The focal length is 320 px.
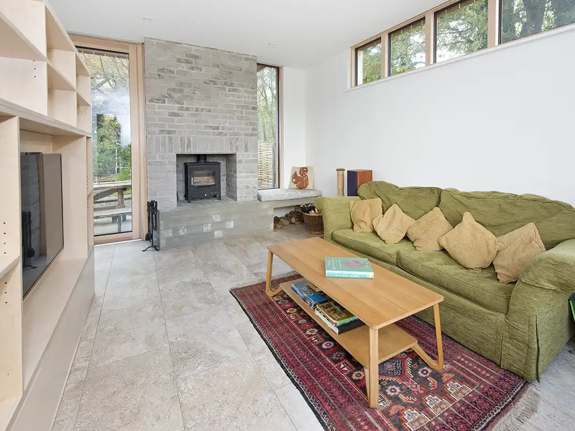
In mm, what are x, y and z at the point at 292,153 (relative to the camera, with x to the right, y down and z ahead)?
(99, -1091, 5663)

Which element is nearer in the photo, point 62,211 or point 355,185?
point 62,211

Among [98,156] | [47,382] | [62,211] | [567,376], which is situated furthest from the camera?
[98,156]

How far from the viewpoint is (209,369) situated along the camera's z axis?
1871 millimetres

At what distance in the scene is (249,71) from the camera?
479cm

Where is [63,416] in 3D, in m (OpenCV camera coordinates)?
(-1.05, 0.94, 1.54)

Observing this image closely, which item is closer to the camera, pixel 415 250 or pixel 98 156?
pixel 415 250

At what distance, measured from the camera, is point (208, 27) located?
12.3 ft

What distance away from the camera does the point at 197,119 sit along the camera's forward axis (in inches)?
178

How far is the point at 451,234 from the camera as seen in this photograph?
2560 millimetres

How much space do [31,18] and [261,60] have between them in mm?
3671

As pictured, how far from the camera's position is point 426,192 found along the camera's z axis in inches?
123

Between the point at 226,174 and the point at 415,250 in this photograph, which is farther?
the point at 226,174

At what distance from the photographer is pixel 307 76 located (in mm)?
5571

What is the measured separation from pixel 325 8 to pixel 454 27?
128 centimetres

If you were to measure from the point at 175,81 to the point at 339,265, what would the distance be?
3521mm

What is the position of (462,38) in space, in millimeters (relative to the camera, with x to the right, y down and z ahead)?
(1690, -1706, 3076)

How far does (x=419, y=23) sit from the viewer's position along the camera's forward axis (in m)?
3.51

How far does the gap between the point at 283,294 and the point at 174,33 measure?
3.37 m

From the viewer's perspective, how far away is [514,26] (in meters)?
2.68

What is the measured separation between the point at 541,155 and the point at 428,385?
202 cm

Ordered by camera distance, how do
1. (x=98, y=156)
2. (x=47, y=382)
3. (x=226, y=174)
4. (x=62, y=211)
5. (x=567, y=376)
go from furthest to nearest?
(x=226, y=174) → (x=98, y=156) → (x=62, y=211) → (x=567, y=376) → (x=47, y=382)

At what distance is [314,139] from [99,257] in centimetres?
359
